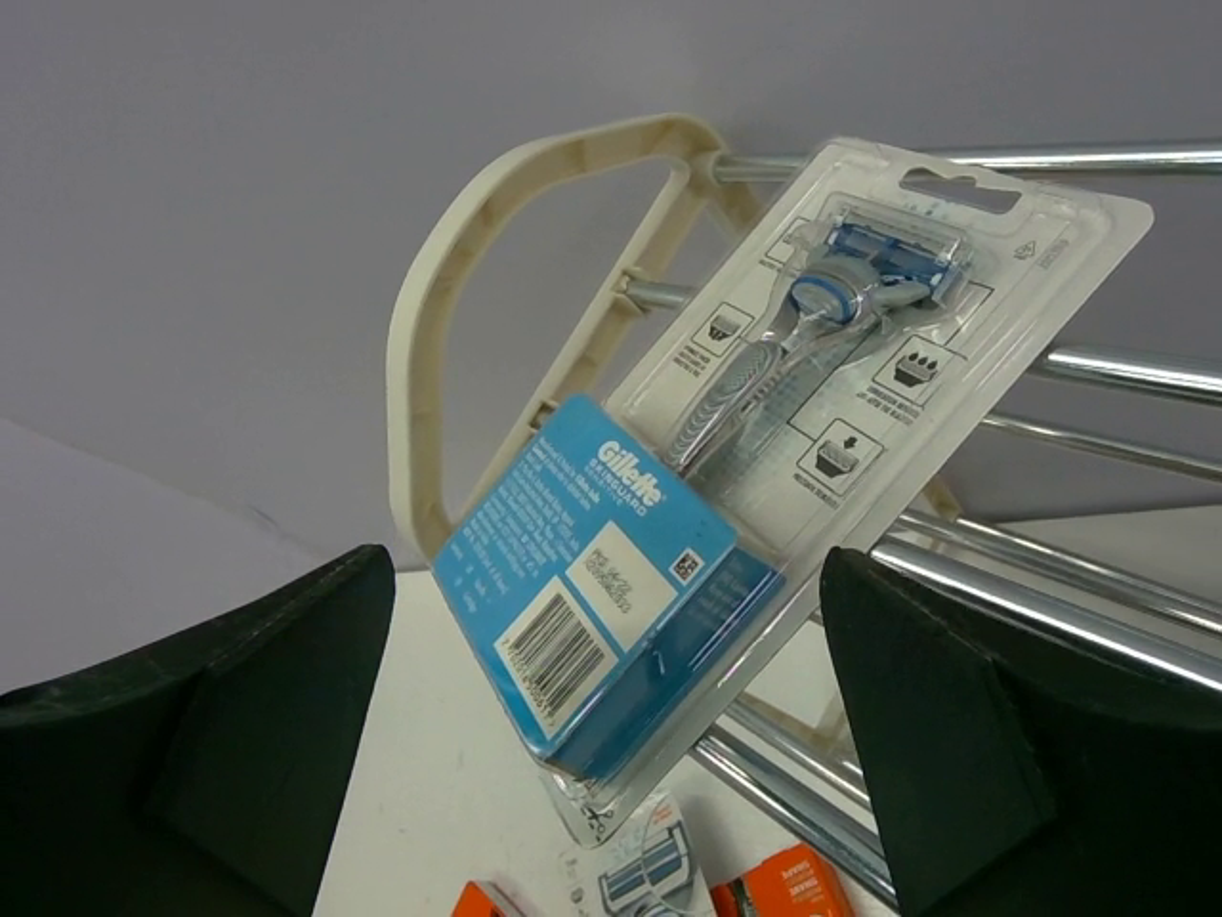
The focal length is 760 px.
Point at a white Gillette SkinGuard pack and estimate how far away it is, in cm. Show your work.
Pixel: (631, 574)
Edges: (505, 708), (991, 171)
Span in pixels = √((991 - 505)² + (708 - 171)²) = 724 px
Real span ≈ 18.7 cm
Distance = focal length · real span / span in pixels = 760 · 18.7 / 724 = 19.6 cm
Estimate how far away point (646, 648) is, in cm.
16.9
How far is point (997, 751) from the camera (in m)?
0.08
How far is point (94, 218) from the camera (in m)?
0.39
